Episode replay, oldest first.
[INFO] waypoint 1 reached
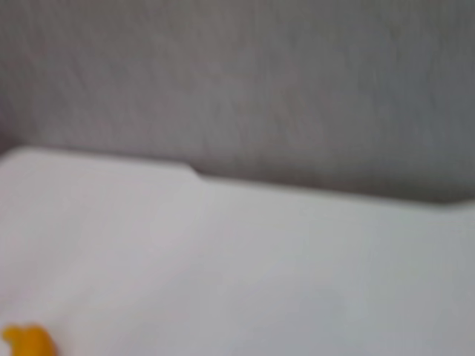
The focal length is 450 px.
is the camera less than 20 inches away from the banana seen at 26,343 Yes
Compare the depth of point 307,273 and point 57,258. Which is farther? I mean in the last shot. Point 57,258
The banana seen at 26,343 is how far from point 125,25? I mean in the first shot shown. Around 14.7 inches
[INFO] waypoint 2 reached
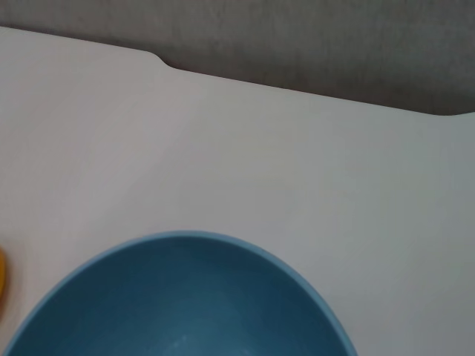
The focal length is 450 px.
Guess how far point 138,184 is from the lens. Around 17.1 inches
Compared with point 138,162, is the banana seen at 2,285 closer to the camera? Yes
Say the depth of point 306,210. Around 15.6 inches
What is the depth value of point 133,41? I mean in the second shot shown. Around 23.9 inches
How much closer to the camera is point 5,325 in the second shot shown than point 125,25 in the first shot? 8.3 inches
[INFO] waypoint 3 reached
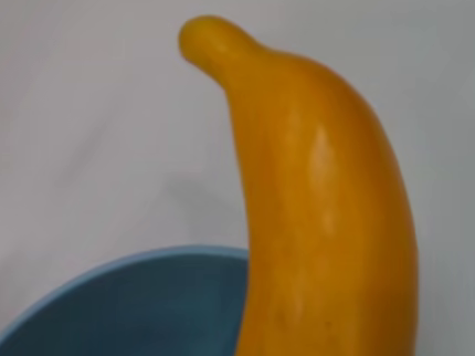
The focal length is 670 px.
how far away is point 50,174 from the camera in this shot Around 14.8 inches
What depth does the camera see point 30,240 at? Around 14.0 inches
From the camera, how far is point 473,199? Around 11.8 inches
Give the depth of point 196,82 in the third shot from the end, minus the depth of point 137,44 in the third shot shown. 6.4 inches
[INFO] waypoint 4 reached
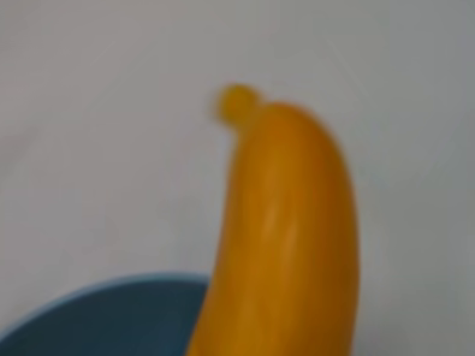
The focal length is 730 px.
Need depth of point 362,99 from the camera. Around 14.3 inches
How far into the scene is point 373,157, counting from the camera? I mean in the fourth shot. Around 13.5 inches
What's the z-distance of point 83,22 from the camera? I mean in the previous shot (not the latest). Around 17.0 inches
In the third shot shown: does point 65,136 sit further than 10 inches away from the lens Yes
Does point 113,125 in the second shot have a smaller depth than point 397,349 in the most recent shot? No
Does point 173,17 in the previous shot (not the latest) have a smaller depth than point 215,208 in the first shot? Yes
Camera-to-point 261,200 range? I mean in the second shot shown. Around 16.1 inches
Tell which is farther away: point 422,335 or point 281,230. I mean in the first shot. Point 281,230
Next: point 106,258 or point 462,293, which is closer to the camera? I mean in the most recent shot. Point 462,293
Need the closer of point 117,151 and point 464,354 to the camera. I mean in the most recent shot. Point 464,354
